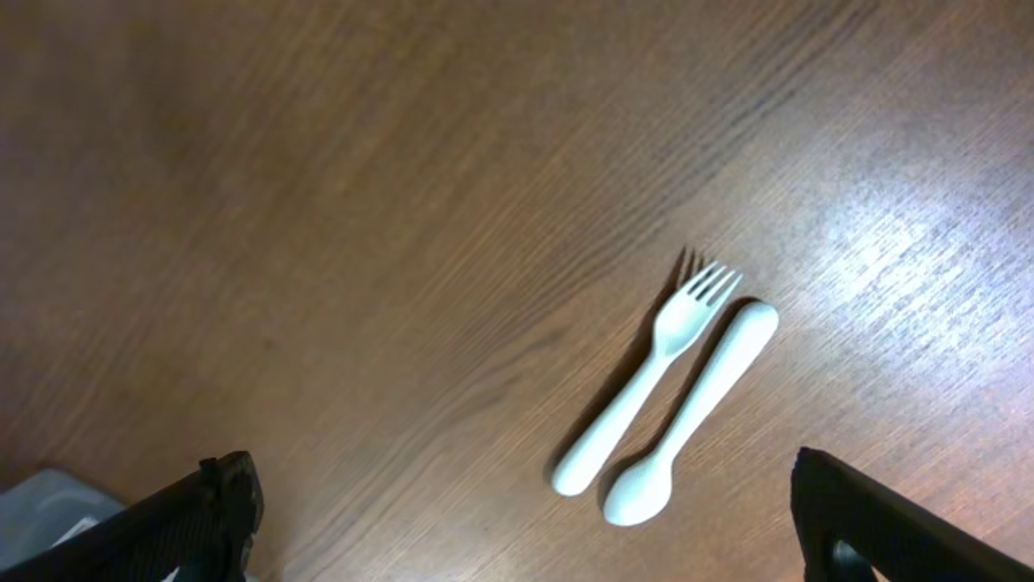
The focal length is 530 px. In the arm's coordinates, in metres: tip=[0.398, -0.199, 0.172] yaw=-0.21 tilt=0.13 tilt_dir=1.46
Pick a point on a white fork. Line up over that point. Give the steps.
White fork: pixel (687, 312)
Where the gripper would land: (519, 252)
Gap right in the image ≈ 0.087 m
Gap up in the image ≈ -0.030 m
Image right, in the arm's axes = (cos(yaw), sin(yaw)) = (cos(-0.21), sin(-0.21)) = (0.978, -0.208)
Image up, in the arm's axes = (-sin(yaw), cos(yaw)) = (0.208, 0.978)
Move = gap right * image right + gap up * image up = 0.087 * (0.978, -0.208) + (-0.030) * (0.208, 0.978) = (0.079, -0.047) m
New position = tip + move = (0.398, -0.199) + (0.079, -0.047) = (0.477, -0.246) m
Length of the move = sqrt(0.079^2 + (-0.047)^2) = 0.092 m
Lined up before the move (within 0.02 m)? 0.092 >= 0.02, so no
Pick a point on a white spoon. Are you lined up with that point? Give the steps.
White spoon: pixel (640, 493)
Where the gripper would land: (519, 252)
Gap right in the image ≈ 0.071 m
Gap up in the image ≈ -0.142 m
Image right, in the arm's axes = (cos(yaw), sin(yaw)) = (cos(-0.21), sin(-0.21)) = (0.978, -0.208)
Image up, in the arm's axes = (-sin(yaw), cos(yaw)) = (0.208, 0.978)
Move = gap right * image right + gap up * image up = 0.071 * (0.978, -0.208) + (-0.142) * (0.208, 0.978) = (0.040, -0.154) m
New position = tip + move = (0.398, -0.199) + (0.040, -0.154) = (0.438, -0.353) m
Length of the move = sqrt(0.040^2 + (-0.154)^2) = 0.159 m
Lined up (within 0.02 m)? 0.159 >= 0.02, so no
